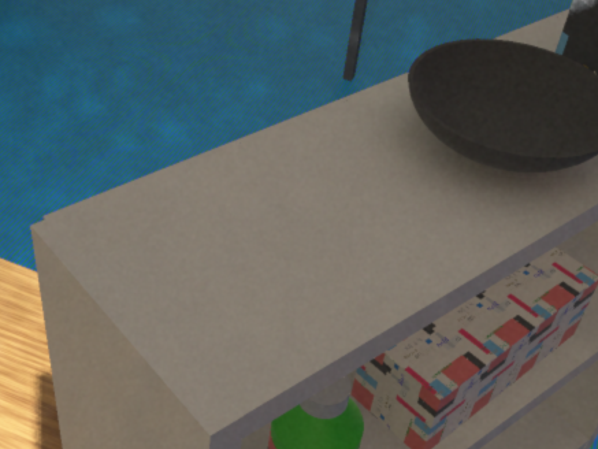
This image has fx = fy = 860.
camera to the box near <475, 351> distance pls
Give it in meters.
The z-distance from the camera to the box near <475, 351> is 0.592 meters.
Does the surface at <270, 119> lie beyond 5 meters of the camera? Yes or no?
No.
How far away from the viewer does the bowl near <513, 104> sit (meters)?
Measured from the camera, the bowl near <513, 104> is 0.558 meters away.
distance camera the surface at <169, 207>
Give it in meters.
The distance from the camera to the surface at <169, 207> comes out to 0.454 meters.
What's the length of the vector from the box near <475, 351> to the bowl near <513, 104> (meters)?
The segment joining the box near <475, 351> and the bowl near <513, 104> has a length of 0.168 meters.
